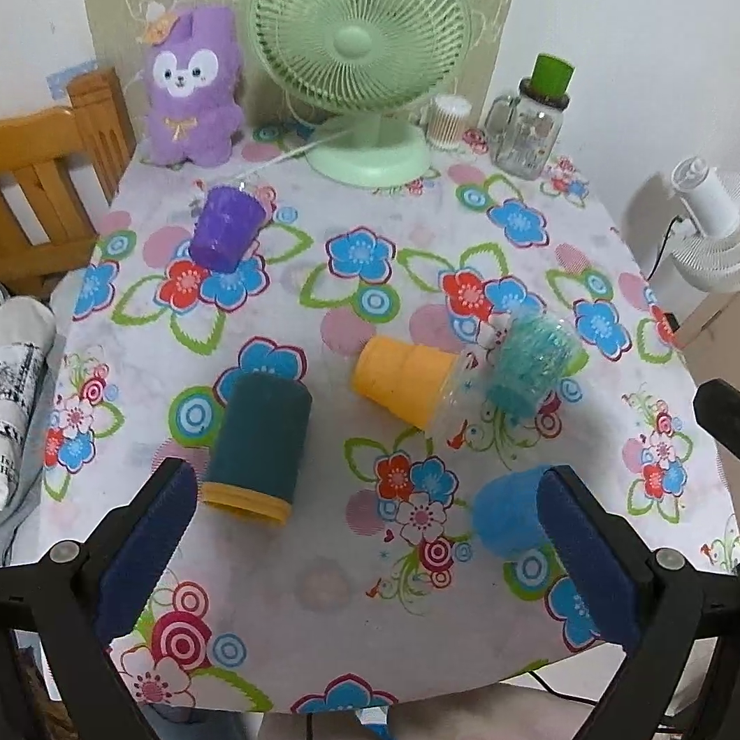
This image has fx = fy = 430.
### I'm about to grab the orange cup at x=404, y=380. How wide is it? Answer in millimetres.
74 mm

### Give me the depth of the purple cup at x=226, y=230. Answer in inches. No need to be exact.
16 in

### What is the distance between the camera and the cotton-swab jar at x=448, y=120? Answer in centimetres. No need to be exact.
55 cm

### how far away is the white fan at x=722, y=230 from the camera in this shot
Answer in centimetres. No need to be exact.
61 cm

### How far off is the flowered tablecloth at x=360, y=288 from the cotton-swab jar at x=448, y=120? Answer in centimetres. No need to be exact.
31 cm

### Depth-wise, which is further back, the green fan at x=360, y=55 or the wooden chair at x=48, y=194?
the wooden chair

